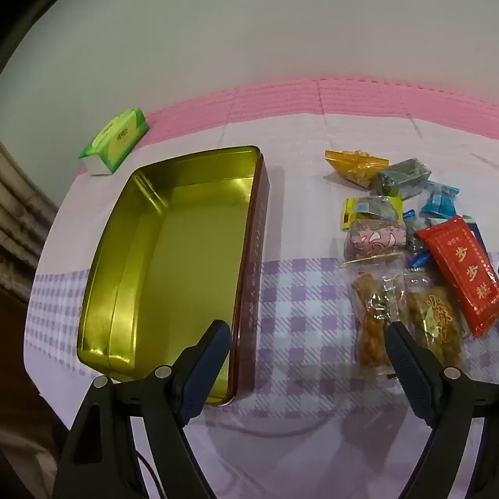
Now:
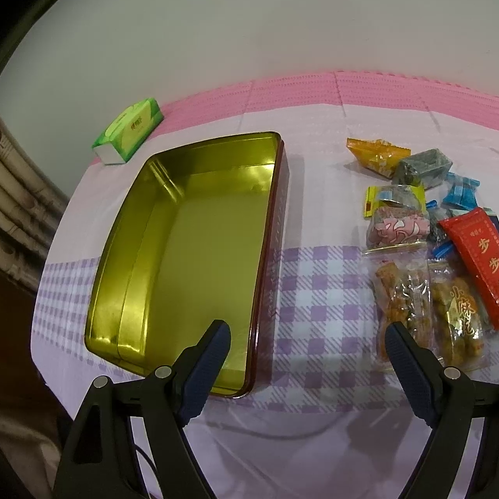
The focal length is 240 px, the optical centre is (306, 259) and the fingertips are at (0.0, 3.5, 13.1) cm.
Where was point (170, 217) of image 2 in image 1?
[155, 229]
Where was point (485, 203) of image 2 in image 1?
[464, 211]
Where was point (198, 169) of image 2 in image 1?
[181, 182]
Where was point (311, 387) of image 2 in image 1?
[293, 394]
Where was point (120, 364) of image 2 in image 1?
[111, 374]
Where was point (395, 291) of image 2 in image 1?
[371, 302]
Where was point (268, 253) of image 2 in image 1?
[247, 266]
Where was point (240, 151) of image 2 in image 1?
[221, 165]
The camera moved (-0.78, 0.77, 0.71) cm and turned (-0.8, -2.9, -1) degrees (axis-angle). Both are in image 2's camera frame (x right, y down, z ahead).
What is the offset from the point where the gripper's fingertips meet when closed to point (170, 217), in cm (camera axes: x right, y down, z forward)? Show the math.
Match in image 1: (155, 229)
Lens distortion: too large to triangulate
Depth ≈ 24.3 cm
Right of the camera ≈ -15.8 cm
Down from the camera ≈ -4.8 cm
Offset = (right, down, depth) − fingertips = (-15.8, -4.8, 24.3) − (0.0, 3.5, 13.1) = (-15.8, -8.3, 11.2) cm
Between the fingers? no
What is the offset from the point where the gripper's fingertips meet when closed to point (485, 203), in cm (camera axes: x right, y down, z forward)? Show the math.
Match in image 1: (464, 211)
Lens distortion: too large to triangulate
Depth ≈ 21.4 cm
Right of the camera ≈ 20.5 cm
Down from the camera ≈ -6.3 cm
Offset = (right, down, depth) − fingertips = (20.5, -6.3, 21.4) − (0.0, 3.5, 13.1) = (20.5, -9.8, 8.3) cm
Between the fingers? no
